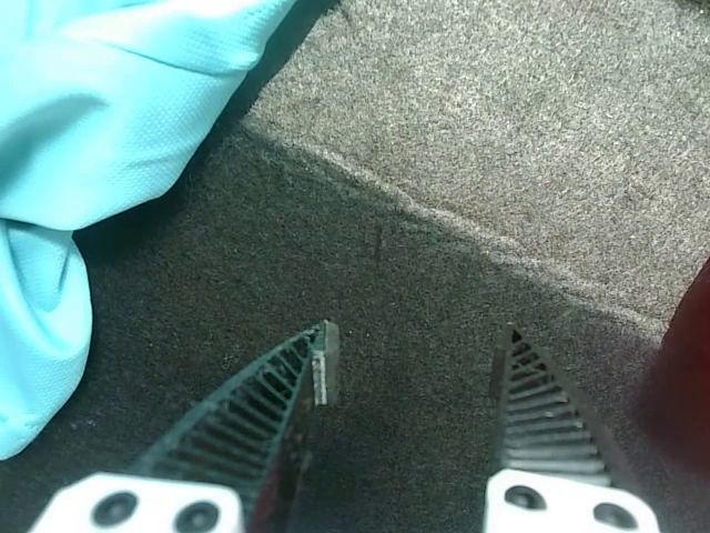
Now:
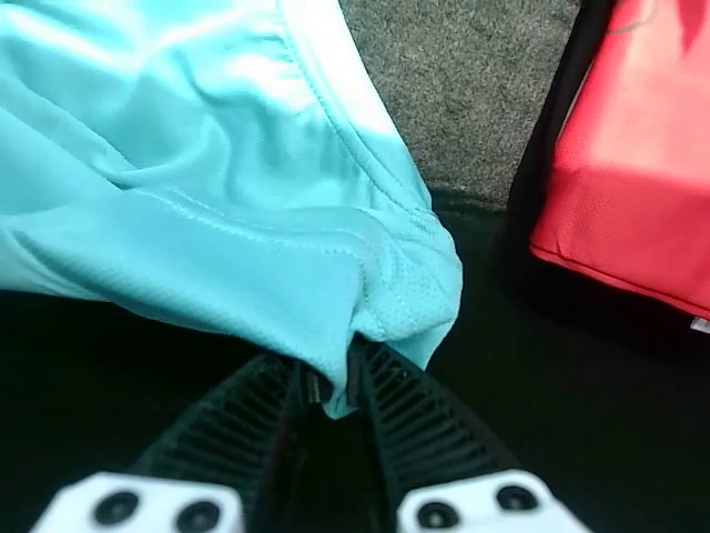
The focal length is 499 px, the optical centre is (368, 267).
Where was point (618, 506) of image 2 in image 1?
out of view
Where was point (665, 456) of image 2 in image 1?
out of view
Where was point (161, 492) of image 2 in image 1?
on the gripper
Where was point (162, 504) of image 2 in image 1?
on the gripper
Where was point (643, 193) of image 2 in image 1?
out of view
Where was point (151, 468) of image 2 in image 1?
on the gripper
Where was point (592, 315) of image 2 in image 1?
out of view
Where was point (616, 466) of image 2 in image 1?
out of view
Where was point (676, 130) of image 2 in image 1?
out of view
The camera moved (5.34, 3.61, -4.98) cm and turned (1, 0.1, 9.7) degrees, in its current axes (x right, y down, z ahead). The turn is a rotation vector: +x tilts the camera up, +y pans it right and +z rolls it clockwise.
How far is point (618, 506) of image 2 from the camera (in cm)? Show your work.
Same point in image 1: out of view, so can't triangulate
Depth ≈ 27.8 cm
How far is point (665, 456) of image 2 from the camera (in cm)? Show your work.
Same point in image 1: out of view, so can't triangulate
Depth ≈ 27.5 cm
